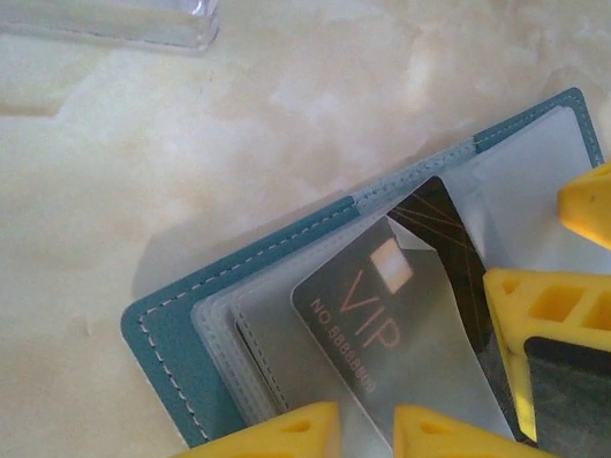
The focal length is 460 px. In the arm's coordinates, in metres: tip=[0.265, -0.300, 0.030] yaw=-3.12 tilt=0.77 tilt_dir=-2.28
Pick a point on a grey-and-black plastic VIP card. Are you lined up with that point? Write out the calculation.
Grey-and-black plastic VIP card: pixel (381, 327)
Spot straight below the gripper: (340, 416)
Offset right in the image ≈ 0.008 m
Offset up in the image ≈ 0.020 m
Image right, in the arm's axes = (cos(yaw), sin(yaw)) = (cos(-3.12), sin(-3.12)) = (-1.000, -0.022)
Image up, in the arm's axes = (-sin(yaw), cos(yaw)) = (0.022, -1.000)
Move = offset right × image right + offset up × image up = 0.008 × (-1.000, -0.022) + 0.020 × (0.022, -1.000) = (-0.008, -0.020) m
Target = tip + move = (0.265, -0.300) + (-0.008, -0.020) = (0.257, -0.320) m
Length of the move = √((-0.008)² + (-0.020)²) = 0.022 m
Lined up (within 0.02 m)? 0.022 ≥ 0.02, so no
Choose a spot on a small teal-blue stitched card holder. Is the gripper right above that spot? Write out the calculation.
Small teal-blue stitched card holder: pixel (173, 357)
Spot straight below the gripper: (340, 416)
Offset right in the image ≈ -0.036 m
Offset up in the image ≈ 0.015 m
Image right, in the arm's axes = (cos(yaw), sin(yaw)) = (cos(-3.12), sin(-3.12)) = (-1.000, -0.022)
Image up, in the arm's axes = (-sin(yaw), cos(yaw)) = (0.022, -1.000)
Move = offset right × image right + offset up × image up = -0.036 × (-1.000, -0.022) + 0.015 × (0.022, -1.000) = (0.036, -0.014) m
Target = tip + move = (0.265, -0.300) + (0.036, -0.014) = (0.301, -0.314) m
Length of the move = √(0.036² + (-0.014)²) = 0.039 m
Lined up (within 0.02 m)? 0.039 ≥ 0.02, so no
